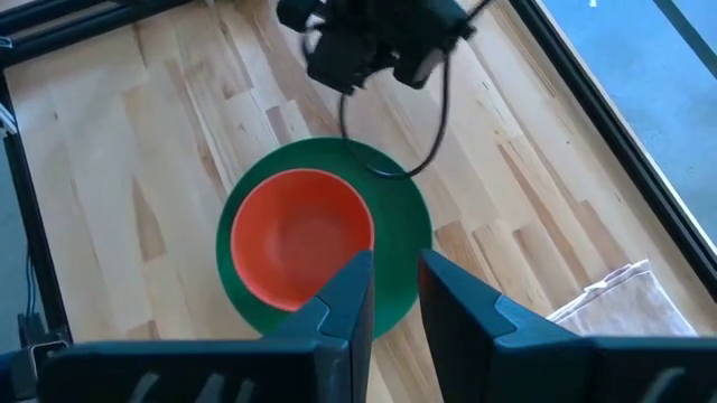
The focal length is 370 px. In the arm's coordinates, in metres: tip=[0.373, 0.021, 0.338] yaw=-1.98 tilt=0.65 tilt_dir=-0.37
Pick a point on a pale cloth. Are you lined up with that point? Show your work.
Pale cloth: at (610, 302)
Where the gripper would land, going straight down: (383, 299)
Error right in the picture ≈ 0.273 m
Error up in the picture ≈ -0.006 m
Picture right, in the arm's axes = (cos(yaw), sin(yaw)) = (cos(-1.98), sin(-1.98)) = (-0.398, -0.917)
Picture up, in the arm's axes = (-sin(yaw), cos(yaw)) = (0.917, -0.398)
Move = error right × picture right + error up × picture up = 0.273 × (-0.398, -0.917) + (-0.006) × (0.917, -0.398) = (-0.114, -0.248) m
Target = tip + move = (0.373, 0.021) + (-0.114, -0.248) = (0.259, -0.227) m
Length of the move = √((-0.114)² + (-0.248)²) = 0.273 m
Lined up (within 0.02 m)? 0.273 ≥ 0.02, so no
